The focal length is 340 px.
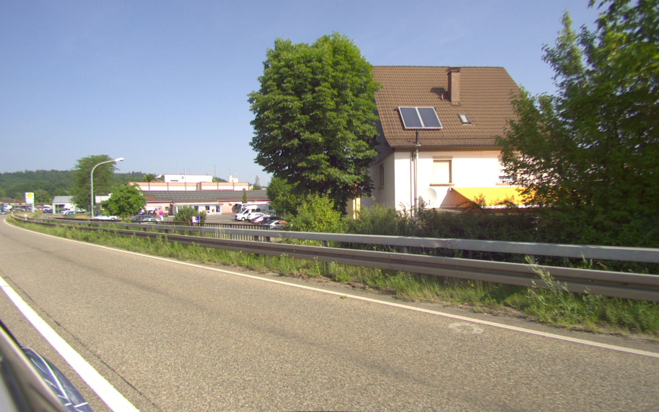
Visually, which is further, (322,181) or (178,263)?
(322,181)

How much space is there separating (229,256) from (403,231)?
465cm

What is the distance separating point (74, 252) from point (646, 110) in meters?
18.0

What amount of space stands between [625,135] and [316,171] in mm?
14753

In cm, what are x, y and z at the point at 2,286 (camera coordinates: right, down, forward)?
(-728, 178, 774)

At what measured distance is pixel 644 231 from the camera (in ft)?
18.0

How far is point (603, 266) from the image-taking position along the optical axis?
4.32 m

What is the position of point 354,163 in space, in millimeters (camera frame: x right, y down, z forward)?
(1850, -2468, 20954)

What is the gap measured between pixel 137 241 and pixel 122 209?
3261 cm

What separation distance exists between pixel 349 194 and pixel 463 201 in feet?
20.7

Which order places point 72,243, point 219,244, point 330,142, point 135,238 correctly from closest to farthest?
point 219,244
point 135,238
point 330,142
point 72,243

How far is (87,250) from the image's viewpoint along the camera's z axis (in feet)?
50.4

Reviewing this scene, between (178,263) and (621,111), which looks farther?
(178,263)

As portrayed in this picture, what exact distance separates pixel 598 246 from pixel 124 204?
152 feet

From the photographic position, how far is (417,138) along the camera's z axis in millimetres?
18767

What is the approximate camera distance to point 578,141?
5.44m

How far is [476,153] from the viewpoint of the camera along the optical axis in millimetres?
17740

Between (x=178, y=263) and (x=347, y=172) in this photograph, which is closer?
(x=178, y=263)

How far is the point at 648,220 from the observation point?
527 centimetres

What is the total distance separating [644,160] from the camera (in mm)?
5040

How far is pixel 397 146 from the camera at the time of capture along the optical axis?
17864 millimetres

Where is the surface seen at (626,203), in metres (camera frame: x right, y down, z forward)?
(4.70, -0.03, 5.32)

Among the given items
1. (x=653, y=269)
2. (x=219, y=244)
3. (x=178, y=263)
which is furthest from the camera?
(x=219, y=244)
